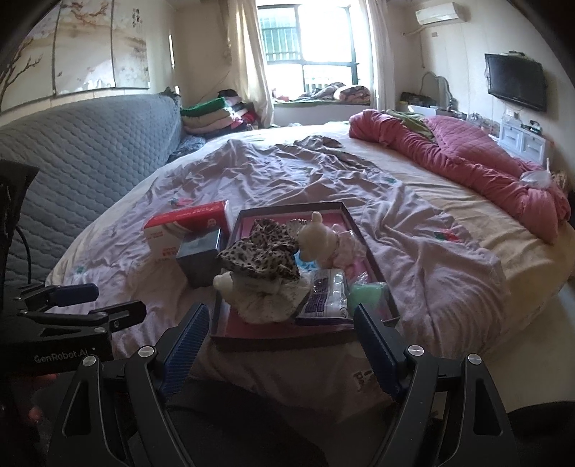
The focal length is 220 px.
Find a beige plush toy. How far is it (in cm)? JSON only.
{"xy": [318, 242], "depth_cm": 25.6}
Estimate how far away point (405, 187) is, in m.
0.534
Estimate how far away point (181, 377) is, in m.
0.074
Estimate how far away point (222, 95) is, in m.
2.265
